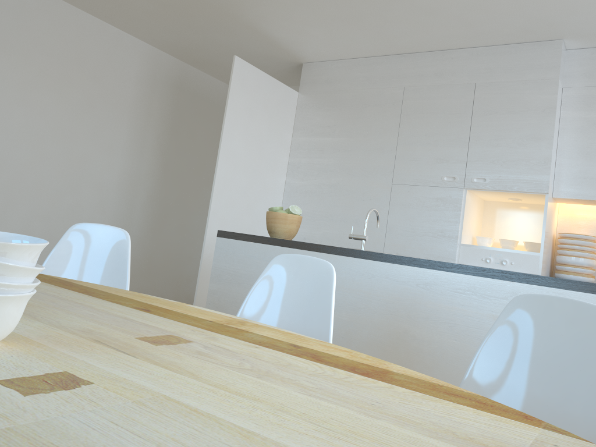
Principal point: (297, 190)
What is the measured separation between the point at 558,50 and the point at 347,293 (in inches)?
104

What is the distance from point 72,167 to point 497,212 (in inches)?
147

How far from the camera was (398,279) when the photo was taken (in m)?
2.30

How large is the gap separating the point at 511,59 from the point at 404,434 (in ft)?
12.8

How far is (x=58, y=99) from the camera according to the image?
444 centimetres

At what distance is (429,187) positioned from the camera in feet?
13.7

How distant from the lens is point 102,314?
43.7 inches

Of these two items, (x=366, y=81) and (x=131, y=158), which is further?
(x=131, y=158)

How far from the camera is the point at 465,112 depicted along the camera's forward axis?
4106mm

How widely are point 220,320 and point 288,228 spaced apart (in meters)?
1.58

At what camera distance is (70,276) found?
207 cm

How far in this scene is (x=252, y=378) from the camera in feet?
2.54

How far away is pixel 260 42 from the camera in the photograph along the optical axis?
4719 millimetres

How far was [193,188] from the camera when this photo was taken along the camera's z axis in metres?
5.82

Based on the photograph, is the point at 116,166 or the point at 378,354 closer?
the point at 378,354

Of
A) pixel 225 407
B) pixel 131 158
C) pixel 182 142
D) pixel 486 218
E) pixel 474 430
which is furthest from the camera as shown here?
pixel 182 142

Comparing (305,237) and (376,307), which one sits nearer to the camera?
(376,307)

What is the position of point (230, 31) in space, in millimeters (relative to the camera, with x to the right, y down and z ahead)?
(-600, -1410, 4561)

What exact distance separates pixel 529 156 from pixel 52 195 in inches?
153

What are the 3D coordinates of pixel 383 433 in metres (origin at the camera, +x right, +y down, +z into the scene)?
(0.10, 0.29, 0.61)

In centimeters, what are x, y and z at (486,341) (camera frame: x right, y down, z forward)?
(49, 39, 134)

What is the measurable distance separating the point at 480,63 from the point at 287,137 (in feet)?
6.02

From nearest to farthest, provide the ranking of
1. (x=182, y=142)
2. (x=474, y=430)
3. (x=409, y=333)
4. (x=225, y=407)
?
(x=225, y=407)
(x=474, y=430)
(x=409, y=333)
(x=182, y=142)
